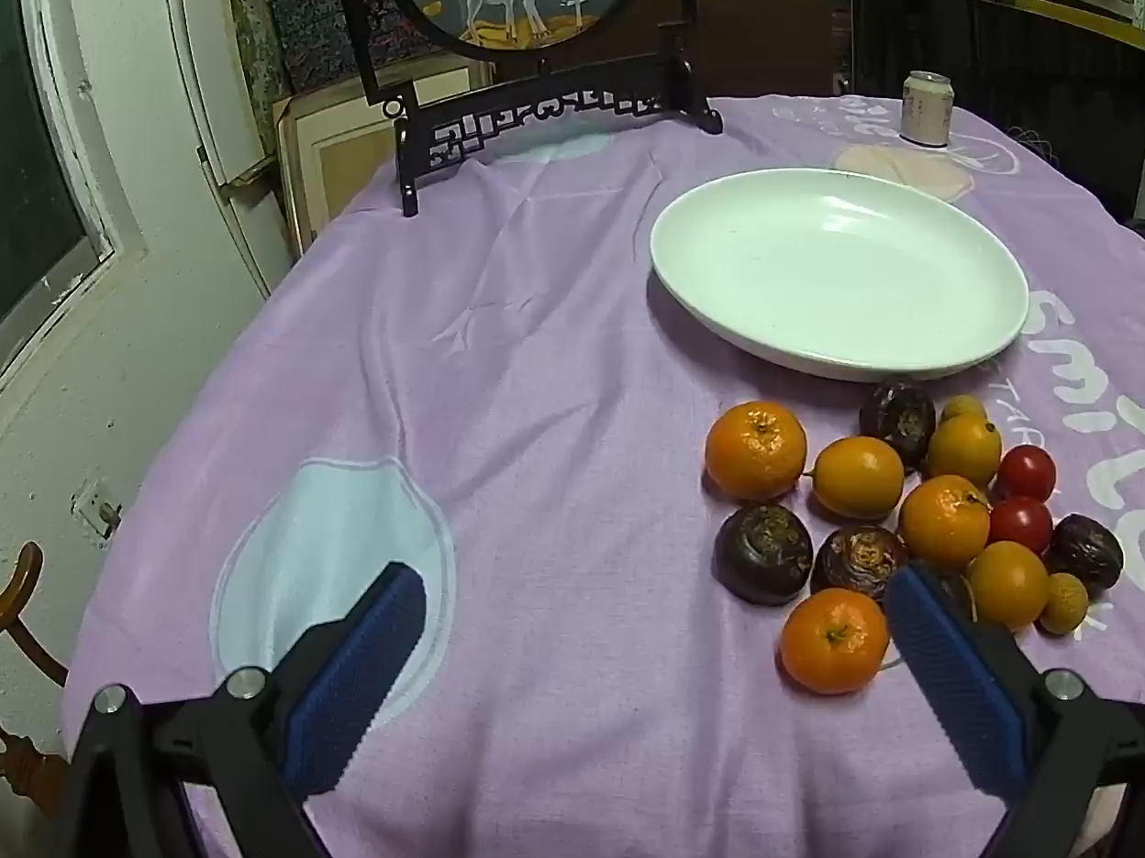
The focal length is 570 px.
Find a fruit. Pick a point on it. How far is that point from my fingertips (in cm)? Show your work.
Where the fingertips would meet: pixel (652, 551), depth ≈ 13.1 cm
Fruit: pixel (757, 440), depth ≈ 23.2 cm
Forward = object depth − fingertip depth = 23.2 − 13.1 = 10.1 cm
Right of the fingertips ≈ 4.4 cm
Down from the fingertips ≈ -2.0 cm
Distance = √(forward² + right² + down²) = √(10.1² + 4.4² + (-2.0)²) = 11.2 cm
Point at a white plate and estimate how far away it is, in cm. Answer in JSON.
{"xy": [839, 275], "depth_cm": 36.6}
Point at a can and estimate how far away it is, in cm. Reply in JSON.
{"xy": [926, 93], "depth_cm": 54.4}
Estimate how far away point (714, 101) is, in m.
0.728
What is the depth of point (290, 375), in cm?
34.0
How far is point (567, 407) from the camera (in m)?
0.294
